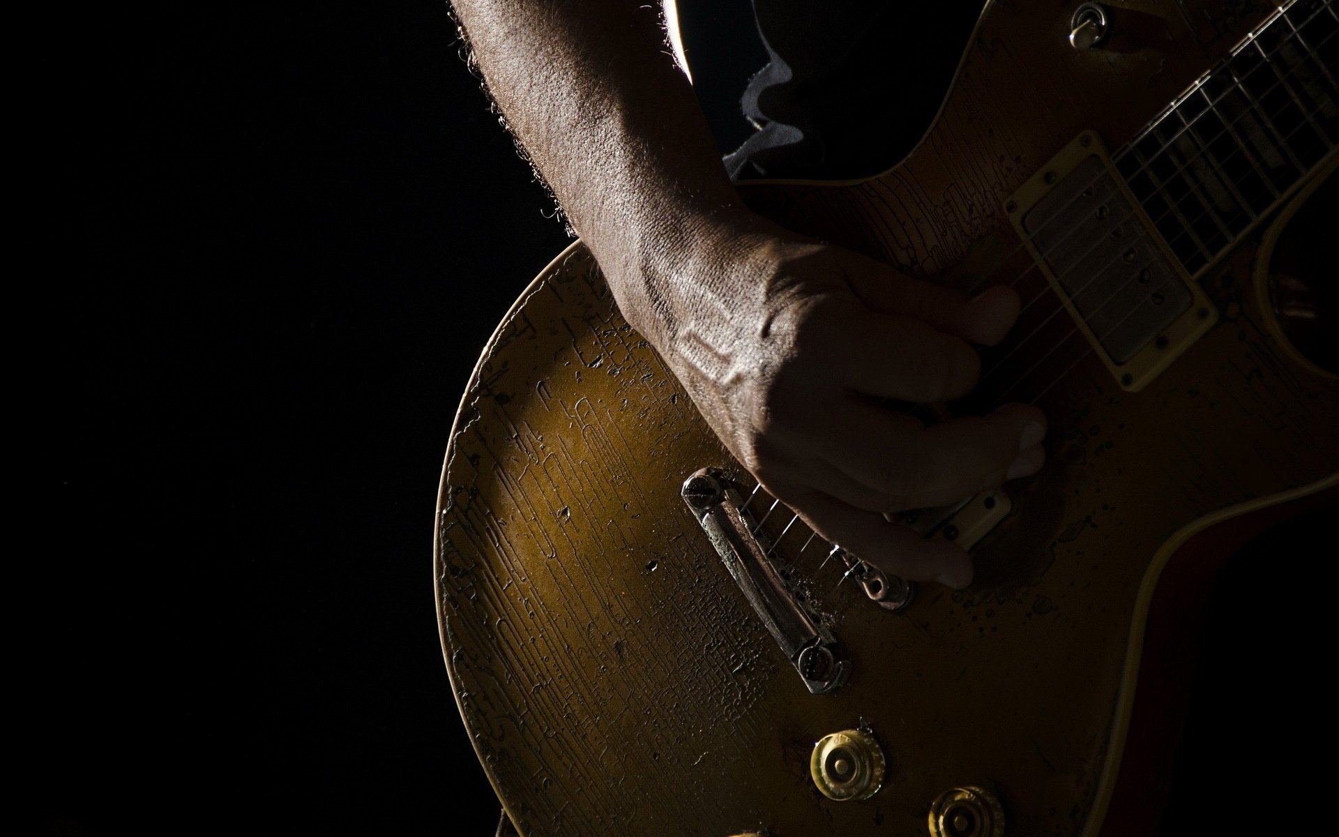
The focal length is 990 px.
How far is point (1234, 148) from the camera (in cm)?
36.8
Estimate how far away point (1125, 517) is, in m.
0.399
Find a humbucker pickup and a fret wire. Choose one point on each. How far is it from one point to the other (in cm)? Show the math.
Humbucker pickup: at (1109, 263), depth ≈ 39.9 cm
Fret wire: at (1243, 149), depth ≈ 36.7 cm
Offset across the image ≈ 5.1 cm
Depth offset = 39.9 - 36.7 = 3.2 cm
Total distance = √(offset across the image² + depth offset²) = √(5.1² + 3.2²) = 6.0 cm
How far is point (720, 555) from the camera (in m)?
0.504
